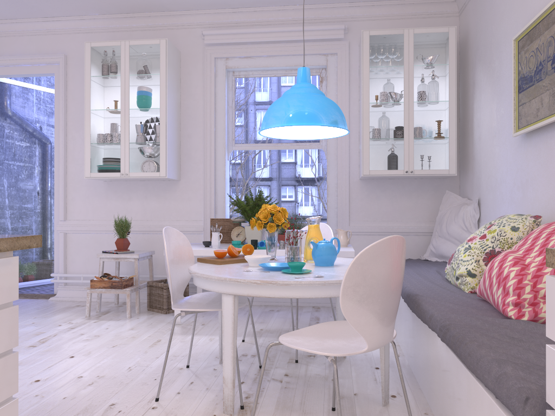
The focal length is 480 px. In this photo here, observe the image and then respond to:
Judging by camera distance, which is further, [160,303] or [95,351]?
[160,303]

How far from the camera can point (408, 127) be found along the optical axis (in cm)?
424

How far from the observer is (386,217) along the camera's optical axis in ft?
15.3

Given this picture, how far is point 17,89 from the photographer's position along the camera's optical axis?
562 centimetres

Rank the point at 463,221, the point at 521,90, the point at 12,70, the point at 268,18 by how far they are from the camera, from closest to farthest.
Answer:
1. the point at 521,90
2. the point at 463,221
3. the point at 268,18
4. the point at 12,70

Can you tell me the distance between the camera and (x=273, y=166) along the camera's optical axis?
8.15m

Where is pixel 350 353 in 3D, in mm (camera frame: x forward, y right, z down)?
(1640, 249, 498)

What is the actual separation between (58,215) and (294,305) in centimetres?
266

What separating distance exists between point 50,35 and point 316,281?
4479mm

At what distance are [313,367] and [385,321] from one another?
1.28 meters

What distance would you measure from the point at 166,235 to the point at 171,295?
32 centimetres

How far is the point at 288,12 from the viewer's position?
4741 mm

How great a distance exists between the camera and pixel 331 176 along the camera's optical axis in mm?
4749

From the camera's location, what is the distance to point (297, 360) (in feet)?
9.64

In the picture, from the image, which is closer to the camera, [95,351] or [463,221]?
[95,351]

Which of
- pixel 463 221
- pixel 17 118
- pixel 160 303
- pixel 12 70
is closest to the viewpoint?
pixel 463 221

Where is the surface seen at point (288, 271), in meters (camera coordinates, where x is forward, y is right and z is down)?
(2.32, 0.05, 0.31)

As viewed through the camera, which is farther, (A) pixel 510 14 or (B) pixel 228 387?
(A) pixel 510 14

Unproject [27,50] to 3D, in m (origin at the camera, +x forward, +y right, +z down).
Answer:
(5.09, -2.65, -1.67)

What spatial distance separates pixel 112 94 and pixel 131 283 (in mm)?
1792

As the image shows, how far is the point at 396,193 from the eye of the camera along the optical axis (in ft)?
15.2

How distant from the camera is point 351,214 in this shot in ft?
15.4

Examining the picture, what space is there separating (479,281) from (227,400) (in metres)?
1.45
